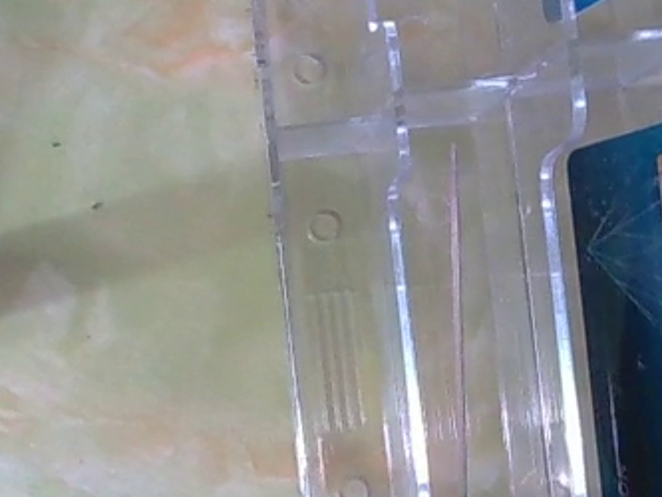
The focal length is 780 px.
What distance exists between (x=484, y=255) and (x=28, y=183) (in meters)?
0.11

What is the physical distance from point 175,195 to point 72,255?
0.089 feet

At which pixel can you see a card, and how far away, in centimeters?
(454, 323), 17.5 centimeters

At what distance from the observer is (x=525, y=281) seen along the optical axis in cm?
17.1

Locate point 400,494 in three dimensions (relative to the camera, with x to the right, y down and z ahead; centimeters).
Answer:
(1.6, 5.6, 17.8)

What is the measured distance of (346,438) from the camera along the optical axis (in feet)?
0.59

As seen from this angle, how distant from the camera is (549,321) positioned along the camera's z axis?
16.9 cm

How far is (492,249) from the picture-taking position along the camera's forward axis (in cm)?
17.4

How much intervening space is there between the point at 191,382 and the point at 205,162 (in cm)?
5.1

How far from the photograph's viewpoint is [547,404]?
6.68 inches

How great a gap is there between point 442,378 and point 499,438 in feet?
0.06

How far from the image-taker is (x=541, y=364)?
6.71 inches

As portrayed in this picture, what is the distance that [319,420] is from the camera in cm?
18.1

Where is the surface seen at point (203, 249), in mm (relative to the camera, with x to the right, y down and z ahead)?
(-29, 0, 185)

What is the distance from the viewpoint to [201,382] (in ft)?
0.60
